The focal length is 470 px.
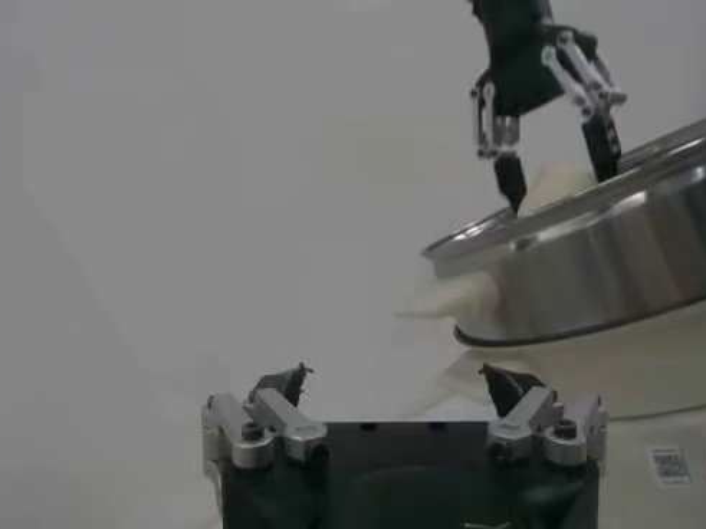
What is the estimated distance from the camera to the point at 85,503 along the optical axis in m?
0.592

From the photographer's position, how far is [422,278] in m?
0.655

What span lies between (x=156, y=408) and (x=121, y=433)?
0.164ft

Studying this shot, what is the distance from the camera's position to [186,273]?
0.602 meters

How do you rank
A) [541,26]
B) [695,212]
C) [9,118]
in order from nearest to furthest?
[695,212] < [541,26] < [9,118]

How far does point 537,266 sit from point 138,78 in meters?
0.538

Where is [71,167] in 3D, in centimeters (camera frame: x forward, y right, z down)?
(57.3, -33.6, -11.6)

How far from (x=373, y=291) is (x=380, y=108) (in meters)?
0.248

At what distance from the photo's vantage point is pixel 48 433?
1.907ft

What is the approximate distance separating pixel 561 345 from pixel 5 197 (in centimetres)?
61.6

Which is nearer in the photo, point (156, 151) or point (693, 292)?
point (693, 292)

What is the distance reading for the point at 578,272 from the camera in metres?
0.242

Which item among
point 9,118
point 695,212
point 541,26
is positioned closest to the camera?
point 695,212

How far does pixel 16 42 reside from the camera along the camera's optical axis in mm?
555

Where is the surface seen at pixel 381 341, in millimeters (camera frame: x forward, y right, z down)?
(646, 40, 105)

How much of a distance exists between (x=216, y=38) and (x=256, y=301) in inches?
13.21

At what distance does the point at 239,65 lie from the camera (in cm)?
60.5

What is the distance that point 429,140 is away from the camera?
65.5 centimetres

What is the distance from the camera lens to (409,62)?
64.8 cm

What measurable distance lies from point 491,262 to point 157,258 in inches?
17.90

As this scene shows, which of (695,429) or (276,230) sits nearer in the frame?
(695,429)

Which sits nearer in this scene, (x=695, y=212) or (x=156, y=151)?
(x=695, y=212)

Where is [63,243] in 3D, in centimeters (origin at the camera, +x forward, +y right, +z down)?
(57.5, -34.6, -2.5)
